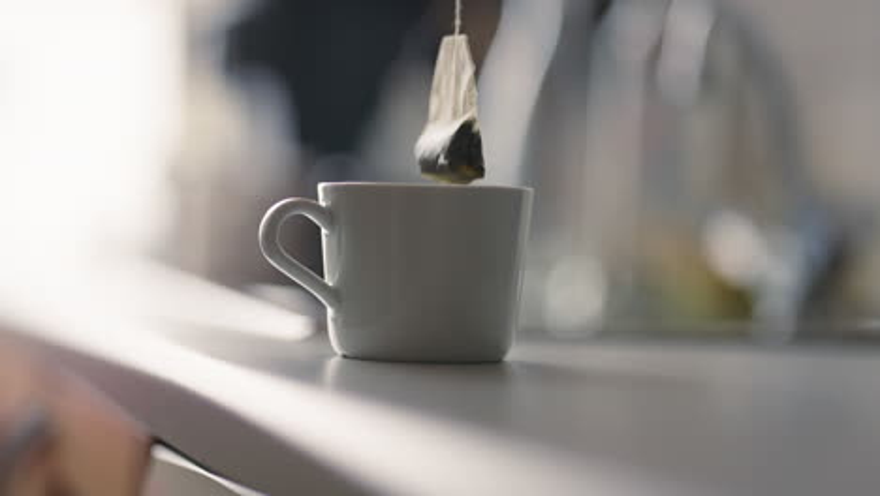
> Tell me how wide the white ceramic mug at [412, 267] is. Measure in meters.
0.072 meters
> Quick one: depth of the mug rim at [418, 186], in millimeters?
713 millimeters
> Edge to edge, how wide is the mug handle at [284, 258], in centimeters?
3.0 centimeters
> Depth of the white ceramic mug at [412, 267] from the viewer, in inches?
28.1 inches
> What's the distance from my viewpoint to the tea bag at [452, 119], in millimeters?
725 millimeters
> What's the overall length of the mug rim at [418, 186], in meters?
0.087 meters
